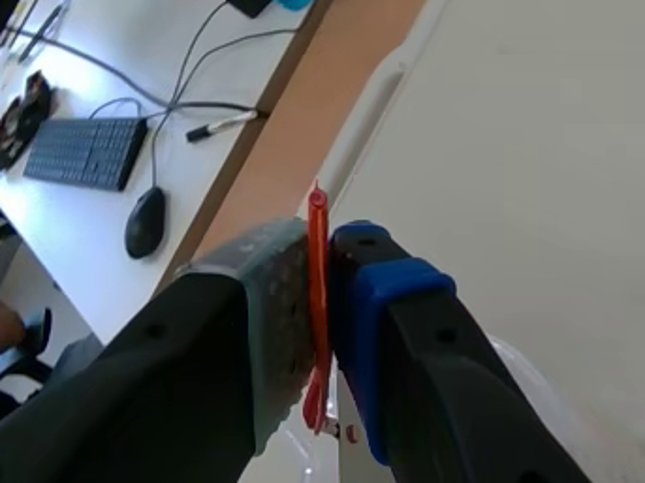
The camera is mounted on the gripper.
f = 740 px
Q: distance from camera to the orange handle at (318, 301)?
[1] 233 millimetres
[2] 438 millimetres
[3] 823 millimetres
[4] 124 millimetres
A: [4] 124 millimetres
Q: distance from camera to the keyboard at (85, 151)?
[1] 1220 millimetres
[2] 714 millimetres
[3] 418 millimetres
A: [1] 1220 millimetres
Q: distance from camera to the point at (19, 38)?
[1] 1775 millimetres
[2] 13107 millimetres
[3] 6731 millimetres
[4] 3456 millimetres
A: [1] 1775 millimetres
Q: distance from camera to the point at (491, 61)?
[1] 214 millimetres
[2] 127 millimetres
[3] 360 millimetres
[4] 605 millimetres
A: [3] 360 millimetres
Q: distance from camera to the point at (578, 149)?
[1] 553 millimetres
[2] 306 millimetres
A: [2] 306 millimetres
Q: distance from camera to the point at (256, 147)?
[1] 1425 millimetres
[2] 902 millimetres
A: [2] 902 millimetres
